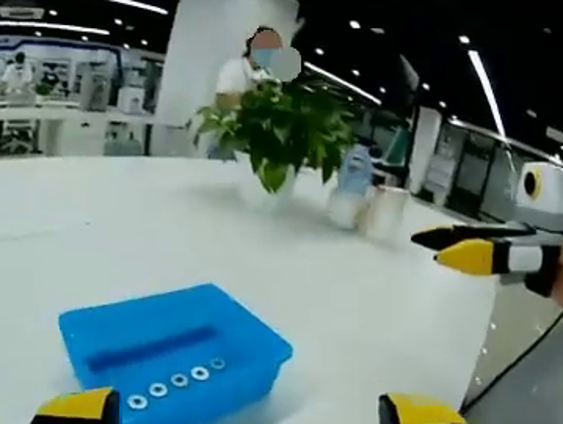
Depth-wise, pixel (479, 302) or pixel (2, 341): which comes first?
pixel (2, 341)
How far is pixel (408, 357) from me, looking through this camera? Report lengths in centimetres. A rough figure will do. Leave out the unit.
37
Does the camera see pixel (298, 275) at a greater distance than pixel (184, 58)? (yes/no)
No
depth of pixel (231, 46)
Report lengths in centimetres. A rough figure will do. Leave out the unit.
294
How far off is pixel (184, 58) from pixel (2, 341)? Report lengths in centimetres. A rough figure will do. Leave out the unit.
357
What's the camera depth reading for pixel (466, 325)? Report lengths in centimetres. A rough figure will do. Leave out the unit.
49
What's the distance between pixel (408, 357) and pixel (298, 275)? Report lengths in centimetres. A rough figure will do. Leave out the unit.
22
